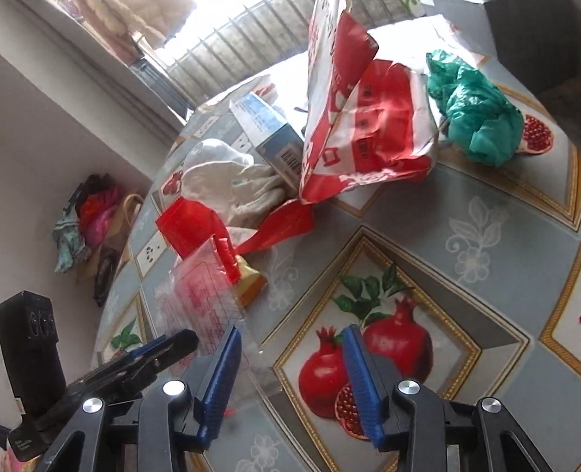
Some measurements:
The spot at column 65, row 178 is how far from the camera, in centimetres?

110

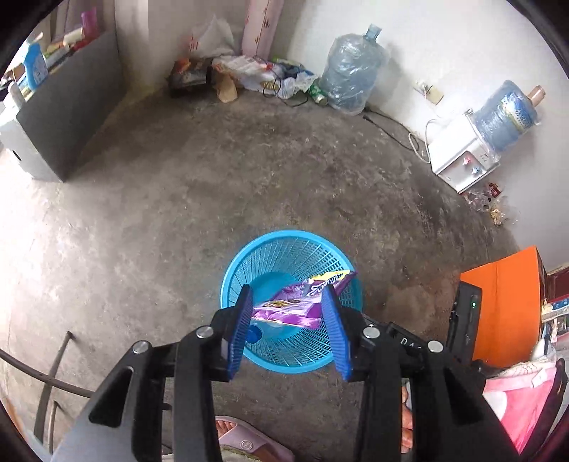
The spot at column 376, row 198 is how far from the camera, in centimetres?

76

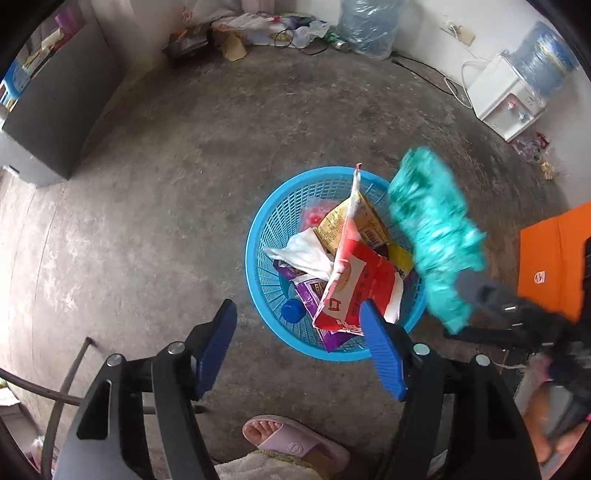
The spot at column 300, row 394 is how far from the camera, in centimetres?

42

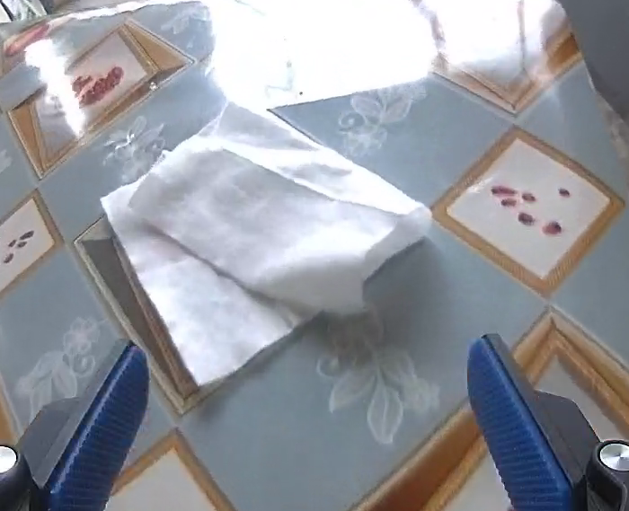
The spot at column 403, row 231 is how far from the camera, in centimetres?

21

